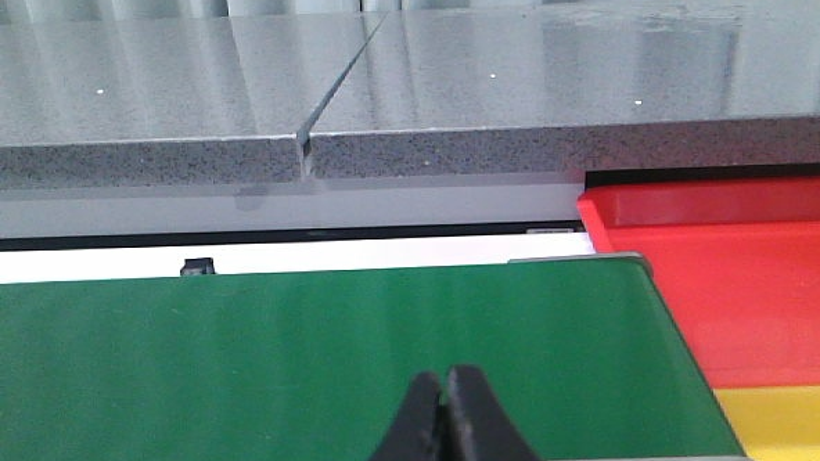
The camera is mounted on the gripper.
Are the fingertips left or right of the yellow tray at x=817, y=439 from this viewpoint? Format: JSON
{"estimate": "left"}
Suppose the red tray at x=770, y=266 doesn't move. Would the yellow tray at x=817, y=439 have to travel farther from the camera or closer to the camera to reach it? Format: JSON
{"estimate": "farther"}
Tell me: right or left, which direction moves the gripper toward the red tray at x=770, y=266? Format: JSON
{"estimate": "right"}
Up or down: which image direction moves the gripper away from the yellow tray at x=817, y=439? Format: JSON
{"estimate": "up"}
